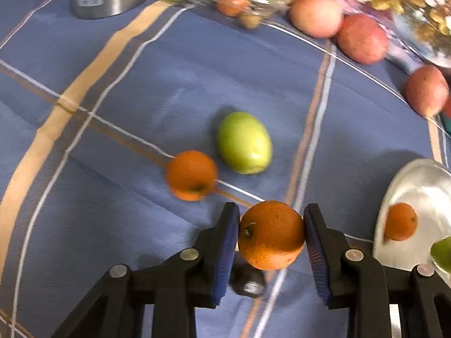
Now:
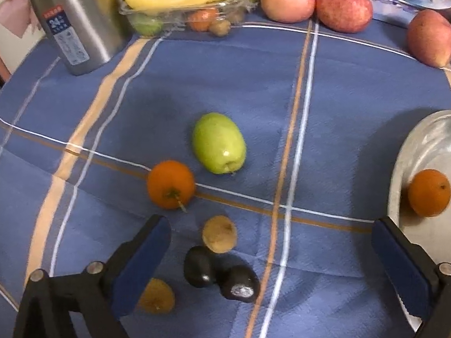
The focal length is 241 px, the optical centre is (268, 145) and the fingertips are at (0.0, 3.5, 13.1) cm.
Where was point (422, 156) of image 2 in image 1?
[402, 192]
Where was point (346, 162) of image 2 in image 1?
[344, 185]
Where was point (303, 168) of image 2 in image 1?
[310, 182]
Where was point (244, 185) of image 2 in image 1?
[259, 188]
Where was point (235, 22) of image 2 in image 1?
[263, 19]
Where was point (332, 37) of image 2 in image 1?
[345, 63]
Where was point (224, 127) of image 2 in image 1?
[257, 130]
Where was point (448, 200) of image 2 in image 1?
[413, 231]
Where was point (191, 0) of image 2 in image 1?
out of view
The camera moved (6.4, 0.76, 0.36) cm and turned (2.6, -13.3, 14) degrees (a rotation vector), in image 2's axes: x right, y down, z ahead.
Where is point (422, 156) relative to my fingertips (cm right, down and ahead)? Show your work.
Same point in image 1: (402, 192)
Lens distortion: noticeable, but triangulation still works here
Corrected for the turn = (402, 192) rotated by (-2.6, 13.3, -14) degrees = (500, 165)
Disparity in x = 500 − 422 = 78 px
Pixels from centre = 500 − 268 = 232 px
Depth = (focal length × move right − pixels from centre × move ahead) ÷ disparity = (241 × 6.4 − 232 × 0.36) ÷ 78 = (1542.4 − 83.52) ÷ 78 = 1458.88 ÷ 78 = 18.7 cm
Right of the camera ≈ 14.1 cm
Down from the camera ≈ 1.0 cm
Offset = (right, down, depth) − fingertips = (14.1, 1.0, 18.7) − (0.0, 3.5, 13.1) = (14.1, -2.5, 5.6) cm
Between the fingers? no
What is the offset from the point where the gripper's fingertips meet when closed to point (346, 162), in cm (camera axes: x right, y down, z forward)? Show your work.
Same point in image 1: (344, 185)
Lens distortion: small
Corrected for the turn = (344, 185) rotated by (-2.6, 13.3, -14) degrees = (422, 172)
Disparity in x = 422 − 346 = 76 px
Pixels from centre = 422 − 268 = 154 px
Depth = (focal length × move right − pixels from centre × move ahead) ÷ disparity = (241 × 6.4 − 154 × 0.36) ÷ 76 = (1542.4 − 55.44) ÷ 76 = 1486.96 ÷ 76 = 19.6 cm
Right of the camera ≈ 6.6 cm
Down from the camera ≈ 1.4 cm
Offset = (right, down, depth) − fingertips = (6.6, 1.4, 19.6) − (0.0, 3.5, 13.1) = (6.6, -2.1, 6.5) cm
Between the fingers? no
